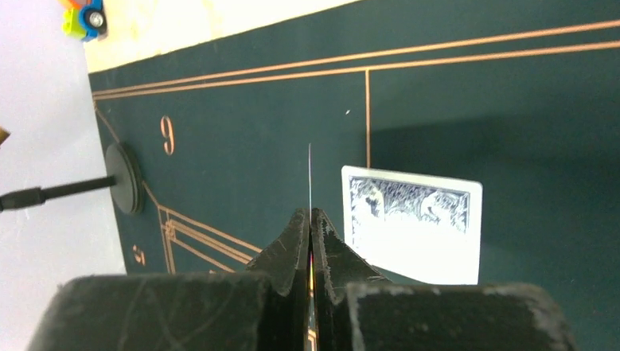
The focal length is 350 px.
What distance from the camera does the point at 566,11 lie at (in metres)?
0.13

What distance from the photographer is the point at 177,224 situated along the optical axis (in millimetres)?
434

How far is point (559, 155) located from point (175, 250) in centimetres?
43.5

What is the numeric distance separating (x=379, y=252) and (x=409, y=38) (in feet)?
0.42

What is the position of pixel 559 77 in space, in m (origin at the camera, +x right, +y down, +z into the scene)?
(0.100, -0.039, 0.136)

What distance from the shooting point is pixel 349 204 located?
228 millimetres

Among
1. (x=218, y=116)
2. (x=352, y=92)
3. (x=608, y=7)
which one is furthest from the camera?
(x=218, y=116)

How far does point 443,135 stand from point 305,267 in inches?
4.74

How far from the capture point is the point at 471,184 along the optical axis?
0.556 ft

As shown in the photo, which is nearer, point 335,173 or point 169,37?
point 335,173

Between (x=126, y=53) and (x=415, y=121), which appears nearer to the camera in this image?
(x=415, y=121)

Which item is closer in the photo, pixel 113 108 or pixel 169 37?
pixel 169 37

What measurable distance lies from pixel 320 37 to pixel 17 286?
2.230 feet

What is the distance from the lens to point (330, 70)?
217 millimetres

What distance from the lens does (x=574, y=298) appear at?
0.487 ft

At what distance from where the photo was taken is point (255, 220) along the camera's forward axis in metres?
0.31

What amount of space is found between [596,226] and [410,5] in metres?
0.13

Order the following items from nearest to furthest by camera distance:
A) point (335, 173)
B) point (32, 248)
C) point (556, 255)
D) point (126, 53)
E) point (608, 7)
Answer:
point (608, 7), point (556, 255), point (335, 173), point (126, 53), point (32, 248)

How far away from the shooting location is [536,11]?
0.14 meters

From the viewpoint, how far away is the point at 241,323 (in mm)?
32

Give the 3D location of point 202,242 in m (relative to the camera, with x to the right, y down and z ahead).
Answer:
(-0.122, 0.076, 0.394)

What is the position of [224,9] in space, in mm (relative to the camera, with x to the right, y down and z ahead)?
(-70, -135, 281)

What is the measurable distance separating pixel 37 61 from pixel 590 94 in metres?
0.71
